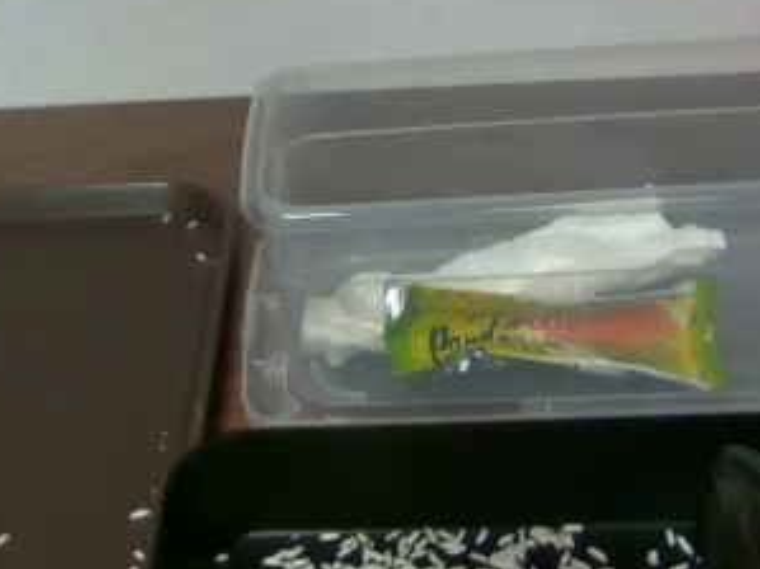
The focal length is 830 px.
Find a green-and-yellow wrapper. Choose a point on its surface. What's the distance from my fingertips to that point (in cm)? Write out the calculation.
Where the fingertips would meet: pixel (280, 517), depth ~ 9.5 cm
Green-and-yellow wrapper: pixel (641, 334), depth ~ 33.1 cm
Forward = object depth - fingertip depth = 33.1 - 9.5 = 23.6 cm
Right of the fingertips ~ 14.5 cm
Down from the fingertips ~ 1.3 cm
Straight-line distance = sqrt(forward**2 + right**2 + down**2) = sqrt(23.6**2 + 14.5**2 + 1.3**2) = 27.7 cm
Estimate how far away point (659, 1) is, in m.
0.57
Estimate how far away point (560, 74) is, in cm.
37.9
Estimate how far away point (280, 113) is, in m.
0.37
